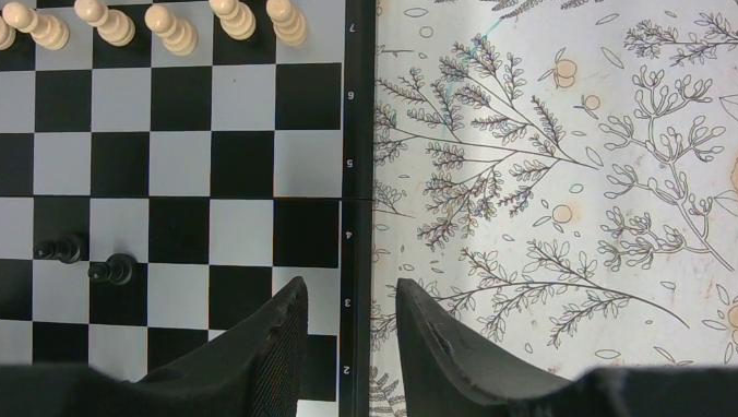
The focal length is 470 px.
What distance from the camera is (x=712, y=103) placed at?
8.89 inches

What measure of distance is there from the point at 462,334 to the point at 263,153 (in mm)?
157

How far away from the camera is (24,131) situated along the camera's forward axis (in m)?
0.237

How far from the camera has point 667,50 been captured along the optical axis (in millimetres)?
228

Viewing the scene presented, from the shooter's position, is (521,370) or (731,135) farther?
(731,135)

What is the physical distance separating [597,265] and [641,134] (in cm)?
6.5

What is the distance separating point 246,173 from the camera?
0.226 meters

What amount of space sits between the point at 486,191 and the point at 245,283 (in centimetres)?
12.5

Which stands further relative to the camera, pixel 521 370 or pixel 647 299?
pixel 647 299

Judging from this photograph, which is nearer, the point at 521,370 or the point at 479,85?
the point at 521,370

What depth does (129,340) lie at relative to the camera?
0.745 ft

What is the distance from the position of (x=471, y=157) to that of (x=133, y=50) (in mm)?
175

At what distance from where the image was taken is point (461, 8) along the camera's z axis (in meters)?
0.238

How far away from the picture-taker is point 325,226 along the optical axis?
0.222 meters

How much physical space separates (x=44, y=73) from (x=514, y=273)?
0.257m

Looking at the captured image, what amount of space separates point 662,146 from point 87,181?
280mm

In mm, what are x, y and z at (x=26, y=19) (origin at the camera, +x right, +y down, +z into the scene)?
(-156, -86, 213)

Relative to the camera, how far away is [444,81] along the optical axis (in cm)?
23.7

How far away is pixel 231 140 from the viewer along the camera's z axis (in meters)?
0.227

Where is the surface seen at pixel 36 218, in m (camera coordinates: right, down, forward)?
(-0.170, 0.005, 0.234)

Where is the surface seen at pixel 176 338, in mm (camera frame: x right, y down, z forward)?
(-95, 64, 225)
